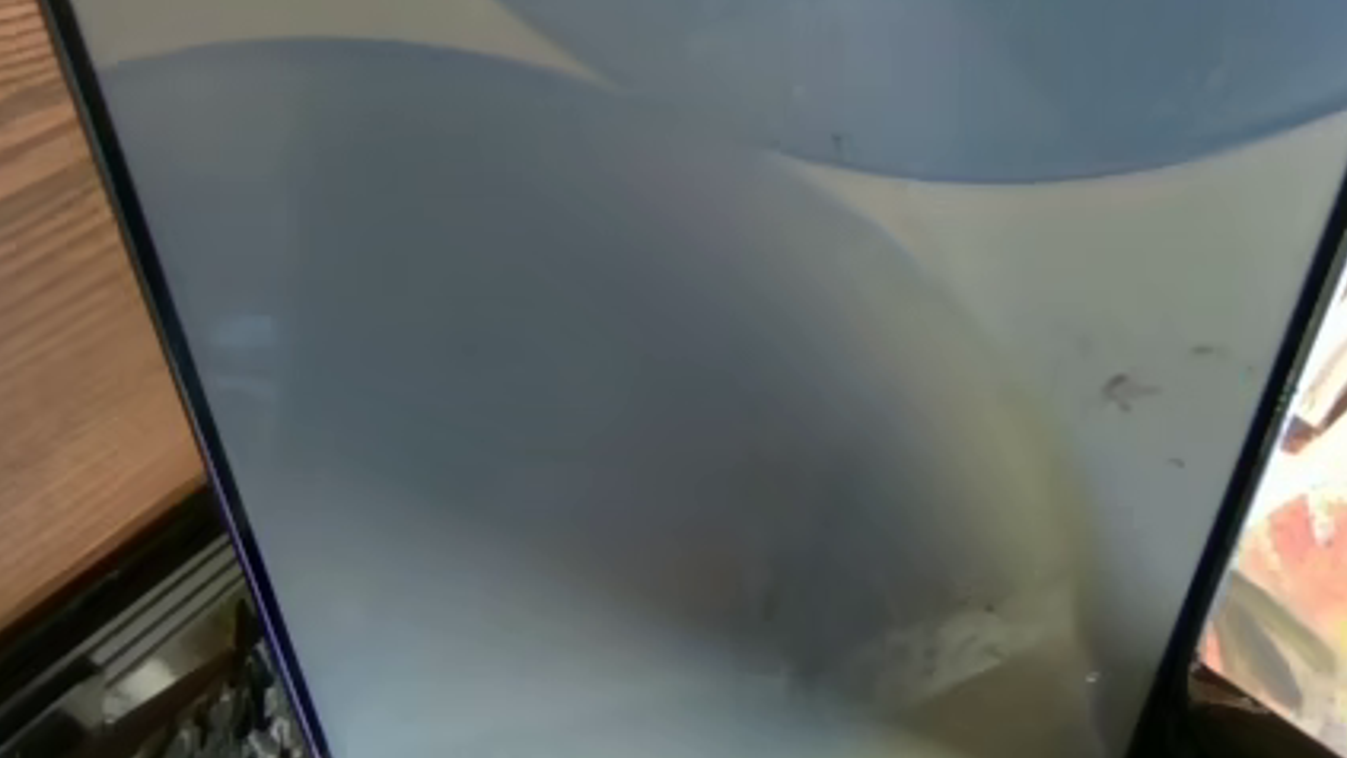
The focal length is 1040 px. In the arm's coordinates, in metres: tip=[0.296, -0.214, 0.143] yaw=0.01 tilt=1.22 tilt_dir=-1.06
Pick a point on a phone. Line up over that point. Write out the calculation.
Phone: pixel (746, 125)
Spot straight below the gripper: (721, 695)
Offset right in the picture ≈ 0.032 m
Offset up in the picture ≈ 0.042 m
Picture right, in the arm's axes = (cos(yaw), sin(yaw)) = (cos(0.01), sin(0.01)) = (1.000, 0.010)
Picture up, in the arm's axes = (-sin(yaw), cos(yaw)) = (-0.010, 1.000)
Move = offset right × picture right + offset up × picture up = 0.032 × (1.000, 0.010) + 0.042 × (-0.010, 1.000) = (0.032, 0.042) m
Goal = tip + move = (0.296, -0.214) + (0.032, 0.042) = (0.328, -0.172) m
Distance to move = √(0.032² + 0.042²) = 0.053 m
Lined up before moving (within 0.02 m)? 0.053 ≥ 0.02, so no
